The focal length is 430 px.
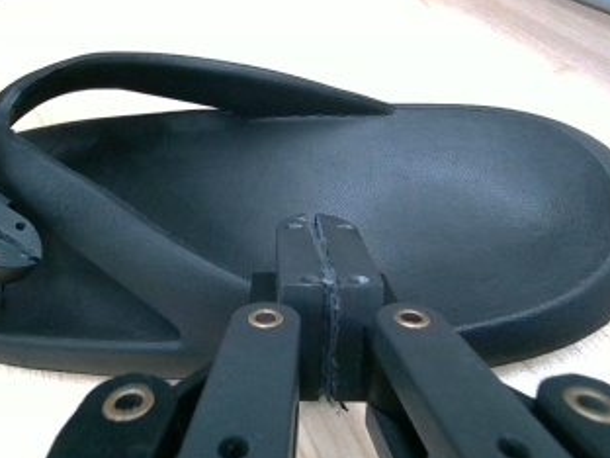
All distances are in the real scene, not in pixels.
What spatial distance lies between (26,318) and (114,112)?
0.124 metres

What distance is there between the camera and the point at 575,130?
0.452 feet

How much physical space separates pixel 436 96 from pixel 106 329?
0.523 feet

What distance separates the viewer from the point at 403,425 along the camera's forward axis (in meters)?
0.070

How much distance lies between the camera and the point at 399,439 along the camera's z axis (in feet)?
0.222

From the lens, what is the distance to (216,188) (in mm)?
182

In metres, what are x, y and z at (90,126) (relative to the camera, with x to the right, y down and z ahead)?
(-0.102, -0.049, 0.195)

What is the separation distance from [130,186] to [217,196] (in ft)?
0.131

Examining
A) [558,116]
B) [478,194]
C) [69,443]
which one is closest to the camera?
[69,443]

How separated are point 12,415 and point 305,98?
165 mm

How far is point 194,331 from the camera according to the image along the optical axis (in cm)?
12.2

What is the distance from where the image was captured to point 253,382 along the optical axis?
0.189 feet

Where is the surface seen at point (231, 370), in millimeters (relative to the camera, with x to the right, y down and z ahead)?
(-10, 20, 60)

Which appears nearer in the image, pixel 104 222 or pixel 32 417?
pixel 104 222

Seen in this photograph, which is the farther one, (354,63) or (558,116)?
(354,63)

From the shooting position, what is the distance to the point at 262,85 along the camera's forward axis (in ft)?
0.541

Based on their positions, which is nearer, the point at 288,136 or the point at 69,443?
the point at 69,443

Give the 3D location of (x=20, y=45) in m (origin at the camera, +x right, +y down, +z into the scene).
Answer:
(-0.205, -0.132, 0.291)

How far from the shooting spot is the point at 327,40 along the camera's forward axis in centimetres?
22.0

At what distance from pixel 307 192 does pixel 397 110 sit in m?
0.045

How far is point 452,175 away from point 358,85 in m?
0.076

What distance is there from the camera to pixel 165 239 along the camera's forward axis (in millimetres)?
119

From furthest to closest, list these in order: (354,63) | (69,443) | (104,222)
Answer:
(354,63) > (104,222) > (69,443)
